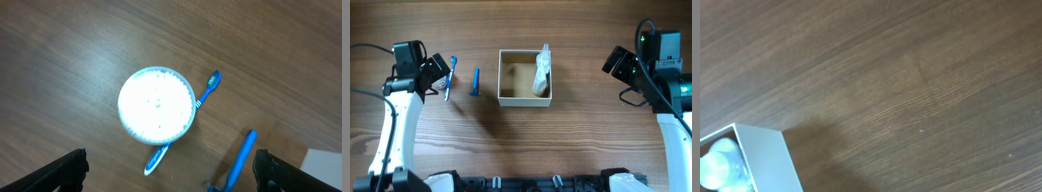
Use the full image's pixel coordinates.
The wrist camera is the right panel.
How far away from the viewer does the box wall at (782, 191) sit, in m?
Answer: Depth: 0.363 m.
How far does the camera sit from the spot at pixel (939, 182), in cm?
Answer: It's 36.8 cm away.
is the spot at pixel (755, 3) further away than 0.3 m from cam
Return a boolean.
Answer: true
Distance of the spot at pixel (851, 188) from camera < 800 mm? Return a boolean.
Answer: true
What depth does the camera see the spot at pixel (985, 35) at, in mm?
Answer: Depth: 397 mm.
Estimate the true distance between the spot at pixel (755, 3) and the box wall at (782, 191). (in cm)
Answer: About 32.6 cm, straight-line.
